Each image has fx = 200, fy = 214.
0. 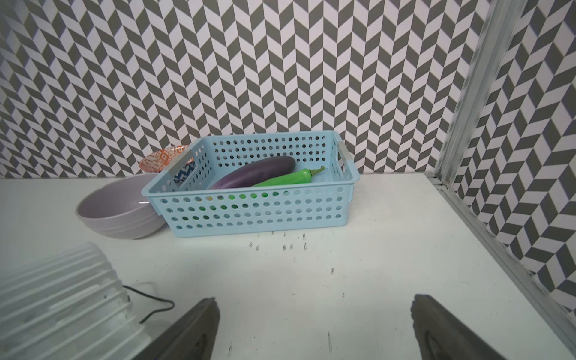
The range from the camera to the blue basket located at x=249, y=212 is 11.4 inches.
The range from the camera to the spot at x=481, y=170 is 15.6 inches.
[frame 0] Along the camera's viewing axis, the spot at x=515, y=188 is 13.1 inches out.
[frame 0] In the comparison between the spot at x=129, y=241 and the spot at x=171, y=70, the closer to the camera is the spot at x=129, y=241.
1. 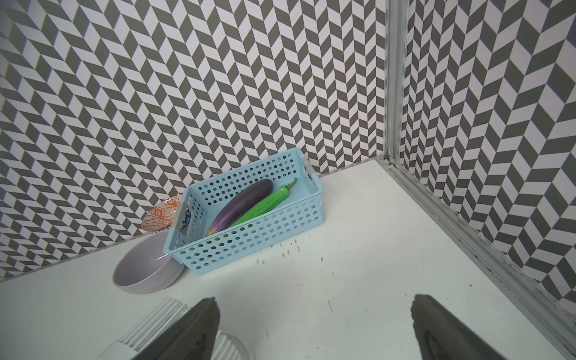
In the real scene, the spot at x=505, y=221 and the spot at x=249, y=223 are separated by 16.8 inches, point to point.
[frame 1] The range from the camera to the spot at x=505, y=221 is 12.9 inches.
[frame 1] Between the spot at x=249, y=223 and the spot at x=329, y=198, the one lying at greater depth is the spot at x=329, y=198.
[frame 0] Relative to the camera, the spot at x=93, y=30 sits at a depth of 14.4 inches.
